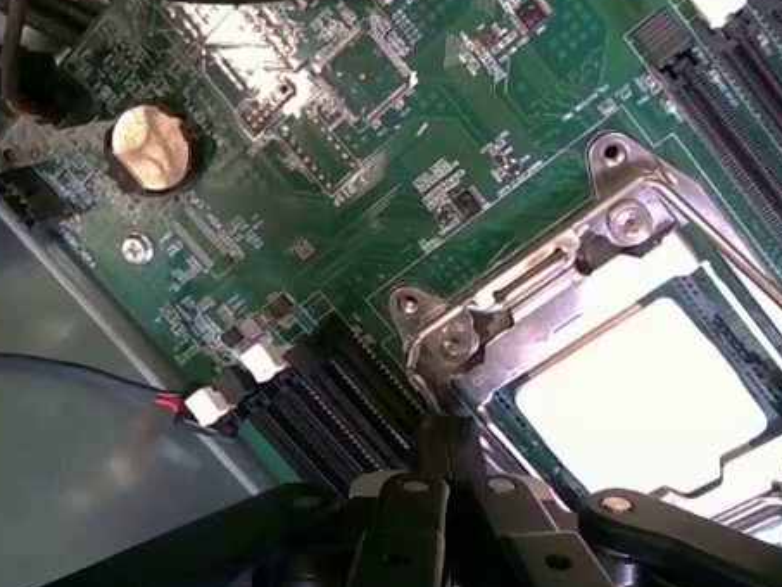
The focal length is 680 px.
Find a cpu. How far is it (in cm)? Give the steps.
Pixel: (641, 396)
Endpoints: (567, 467), (724, 357)
Size in the image = √((724 − 567)² + (467 − 357)²) = 192 px
Actual size ≈ 4.3 cm
Depth = focal length × actual size / size in the image = 680 × 4.3 / 192 = 15.2 cm
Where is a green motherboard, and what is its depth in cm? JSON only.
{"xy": [356, 76], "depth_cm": 14.8}
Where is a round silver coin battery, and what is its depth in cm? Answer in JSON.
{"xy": [154, 145], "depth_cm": 15.8}
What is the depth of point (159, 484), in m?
0.159
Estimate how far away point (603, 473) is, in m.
0.156
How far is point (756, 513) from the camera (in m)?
0.153
